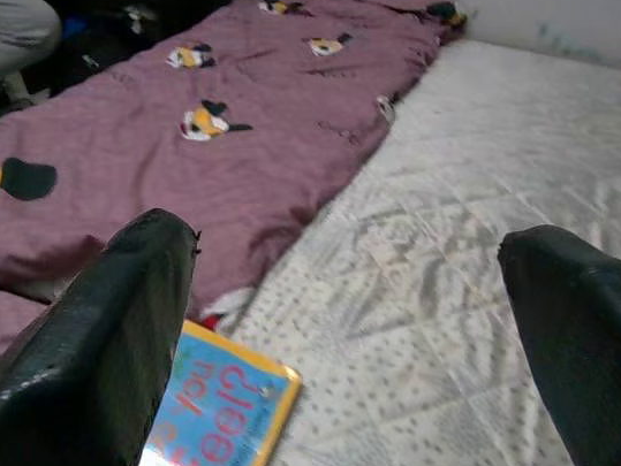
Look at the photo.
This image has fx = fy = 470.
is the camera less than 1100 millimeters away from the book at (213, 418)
yes
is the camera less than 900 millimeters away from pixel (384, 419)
yes
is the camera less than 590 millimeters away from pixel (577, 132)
no
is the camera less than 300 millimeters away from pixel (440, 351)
no
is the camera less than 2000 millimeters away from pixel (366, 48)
yes
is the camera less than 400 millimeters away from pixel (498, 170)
no
